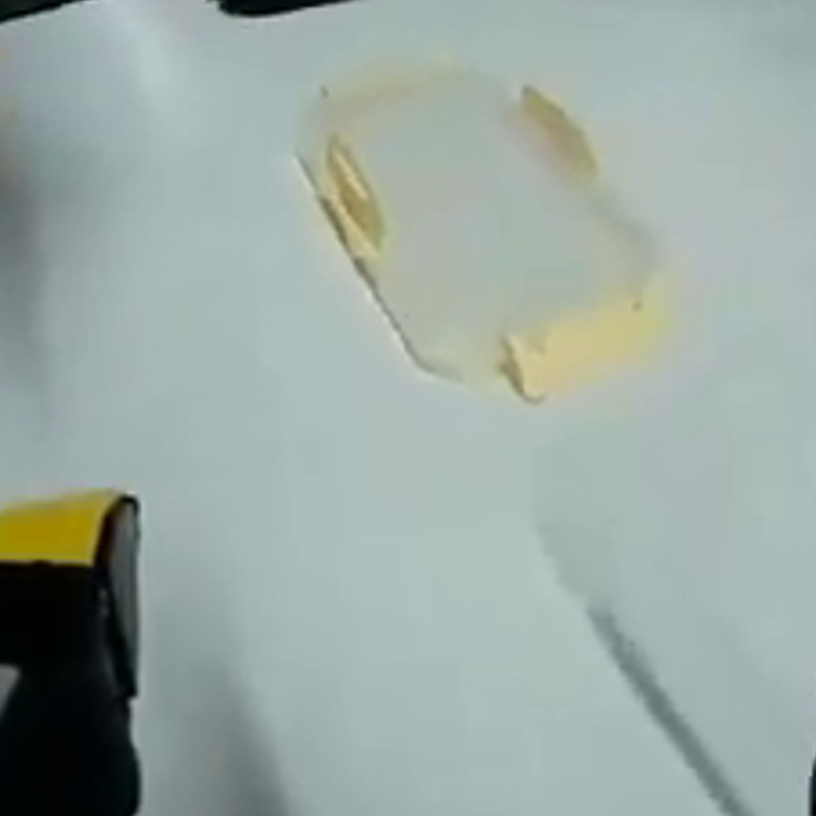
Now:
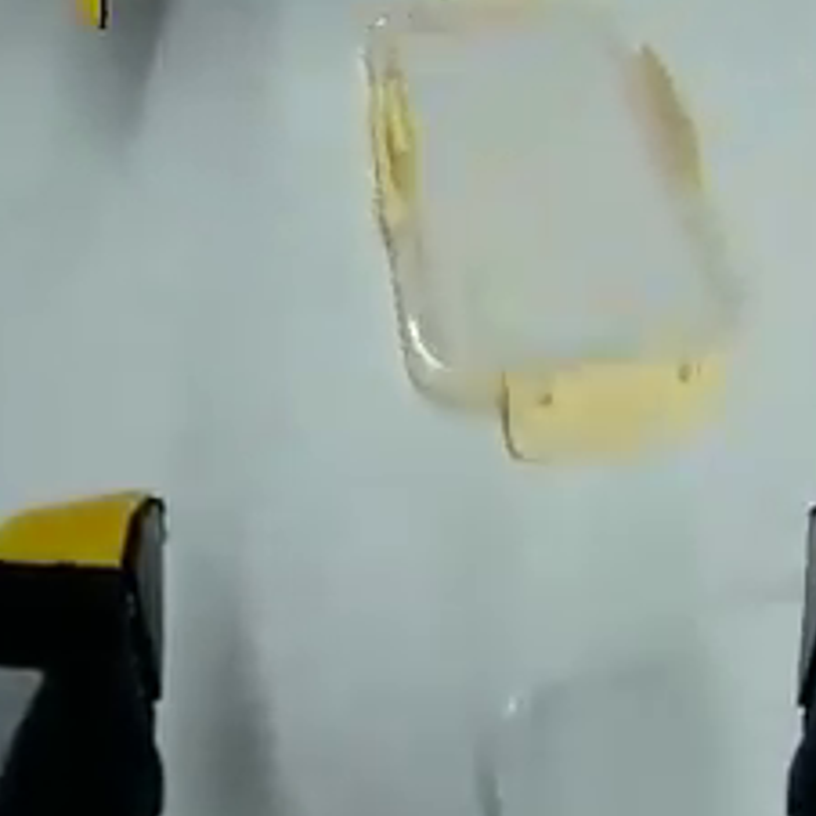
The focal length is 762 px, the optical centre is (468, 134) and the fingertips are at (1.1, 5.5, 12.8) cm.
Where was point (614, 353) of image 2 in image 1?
[575, 306]
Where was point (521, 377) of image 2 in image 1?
[519, 337]
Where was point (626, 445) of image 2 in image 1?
[606, 369]
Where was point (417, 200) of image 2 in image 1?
[383, 236]
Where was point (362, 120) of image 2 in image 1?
[309, 197]
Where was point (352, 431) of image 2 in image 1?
[386, 416]
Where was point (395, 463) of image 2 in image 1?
[431, 429]
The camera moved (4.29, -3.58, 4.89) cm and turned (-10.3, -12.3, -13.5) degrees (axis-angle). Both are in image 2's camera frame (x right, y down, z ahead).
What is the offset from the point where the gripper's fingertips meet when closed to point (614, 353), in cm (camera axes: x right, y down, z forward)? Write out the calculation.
In image 1: (575, 306)
Lens distortion: small
Corrected for the turn = (575, 306) rotated by (10.3, 12.3, 13.5) degrees = (714, 212)
Shift in y = 212 - 353 = -141 px
Pixels from centre = 212 - 134 = 78 px
Depth = (focal length * move down - pixels from centre * move ahead) / shift = (762 * (-3.58) - 78 * 4.89) / (-141) = (-2727.96 - 381.42) / (-141) = -3109.38 / (-141) = 22.1 cm
Right of the camera ≈ 4.4 cm
Down from the camera ≈ 6.6 cm
Offset = (right, down, depth) - fingertips = (4.4, 6.6, 22.1) - (1.1, 5.5, 12.8) = (3.3, 1.1, 9.3) cm
Between the fingers? no
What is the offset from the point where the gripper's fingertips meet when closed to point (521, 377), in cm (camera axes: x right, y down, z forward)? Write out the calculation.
In image 1: (519, 337)
Lens distortion: small
Corrected for the turn = (519, 337) rotated by (10.3, 12.3, 13.5) degrees = (649, 226)
Shift in y = 226 - 377 = -151 px
Pixels from centre = 226 - 134 = 92 px
Depth = (focal length * move down - pixels from centre * move ahead) / shift = (762 * (-3.58) - 92 * 4.89) / (-151) = (-2727.96 - 449.88) / (-151) = -3177.84 / (-151) = 21.0 cm
Right of the camera ≈ 1.5 cm
Down from the camera ≈ 7.0 cm
Offset = (right, down, depth) - fingertips = (1.5, 7.0, 21.0) - (1.1, 5.5, 12.8) = (0.4, 1.5, 8.2) cm
Between the fingers? no
